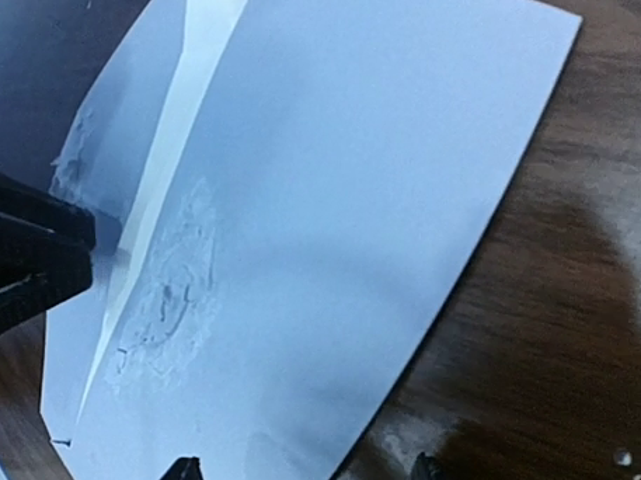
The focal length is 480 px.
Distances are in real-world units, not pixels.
| the spot at pixel [533, 41] distance from the spot at pixel [519, 437] | 84 mm |
| camera range to the spot at pixel [533, 303] | 89 mm |
| the spot at pixel [480, 345] camera range | 95 mm |
| the spot at pixel [519, 437] distance from lens | 87 mm |
| estimated depth of the spot at pixel [533, 41] | 91 mm |
| the spot at pixel [480, 112] camera depth | 98 mm |
| d(the spot at pixel [588, 89], the spot at pixel [533, 303]) | 46 mm |
| lens-to-spot at pixel [512, 402] distance | 89 mm |
